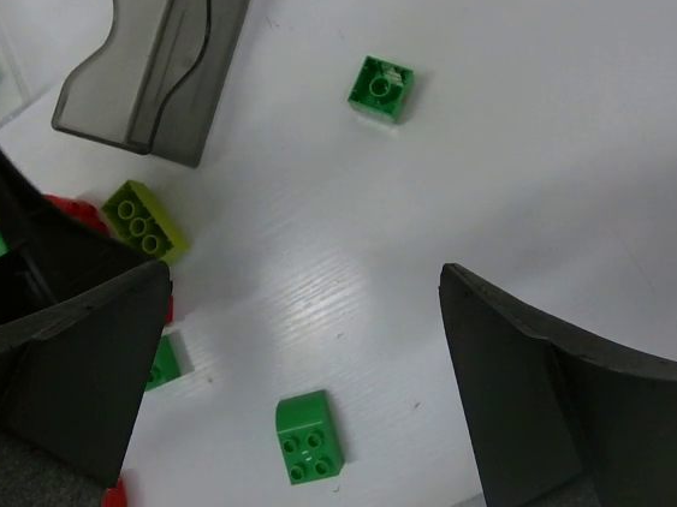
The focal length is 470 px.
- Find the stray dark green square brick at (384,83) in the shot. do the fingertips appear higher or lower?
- lower
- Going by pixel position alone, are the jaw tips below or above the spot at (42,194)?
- below
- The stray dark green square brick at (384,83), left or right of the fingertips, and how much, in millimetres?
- 45 millimetres to the right
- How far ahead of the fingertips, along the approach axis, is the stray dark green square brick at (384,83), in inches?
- about 6.9 inches
